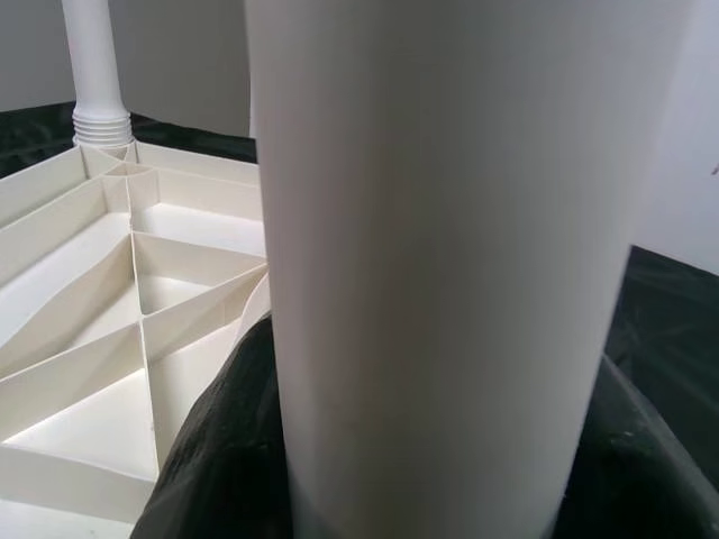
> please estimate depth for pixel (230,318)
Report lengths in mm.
271 mm.
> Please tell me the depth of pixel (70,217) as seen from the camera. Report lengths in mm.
325 mm.
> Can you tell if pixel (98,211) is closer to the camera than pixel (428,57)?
No.
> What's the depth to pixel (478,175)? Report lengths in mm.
48 mm.
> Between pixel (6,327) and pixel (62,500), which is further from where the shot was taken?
Pixel (6,327).
